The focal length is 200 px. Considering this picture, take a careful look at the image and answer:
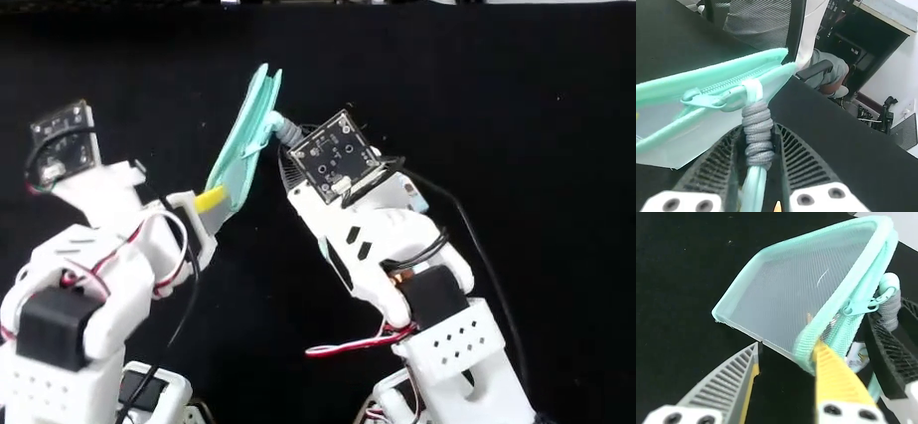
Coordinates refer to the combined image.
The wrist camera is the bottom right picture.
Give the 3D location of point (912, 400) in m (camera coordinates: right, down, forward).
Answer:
(0.082, 0.050, 0.116)

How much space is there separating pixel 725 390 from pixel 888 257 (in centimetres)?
14.2

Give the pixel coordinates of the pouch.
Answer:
[782,291]

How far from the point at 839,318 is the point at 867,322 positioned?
0.038 m

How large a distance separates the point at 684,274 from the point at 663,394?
160 millimetres

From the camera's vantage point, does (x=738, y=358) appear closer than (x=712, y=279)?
Yes

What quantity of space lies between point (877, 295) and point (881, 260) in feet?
0.082

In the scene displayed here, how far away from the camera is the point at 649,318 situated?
0.264 metres

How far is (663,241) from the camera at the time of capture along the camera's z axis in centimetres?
28.5

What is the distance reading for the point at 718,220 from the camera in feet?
1.079

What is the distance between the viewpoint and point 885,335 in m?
0.148

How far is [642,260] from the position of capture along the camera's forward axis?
272 millimetres

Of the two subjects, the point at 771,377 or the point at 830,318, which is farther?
the point at 771,377

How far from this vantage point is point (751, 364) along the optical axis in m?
0.113

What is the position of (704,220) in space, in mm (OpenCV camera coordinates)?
(-107, -150, 317)

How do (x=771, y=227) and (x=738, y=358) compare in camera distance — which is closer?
(x=738, y=358)

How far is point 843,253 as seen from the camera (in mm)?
183

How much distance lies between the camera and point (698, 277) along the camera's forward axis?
0.291m
